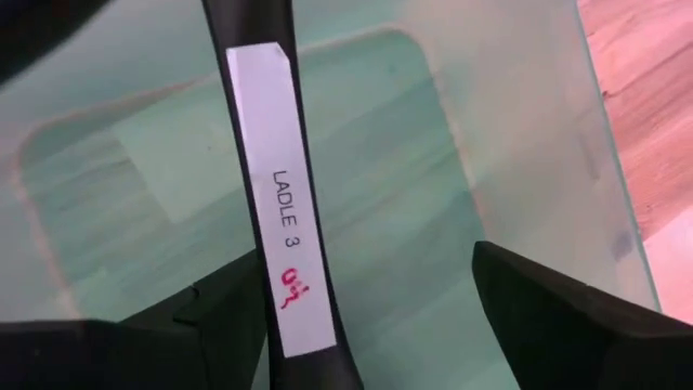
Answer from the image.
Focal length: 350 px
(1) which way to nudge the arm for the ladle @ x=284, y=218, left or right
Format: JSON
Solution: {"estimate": "left"}
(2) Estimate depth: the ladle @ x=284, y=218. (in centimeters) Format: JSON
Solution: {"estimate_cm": 7.9}
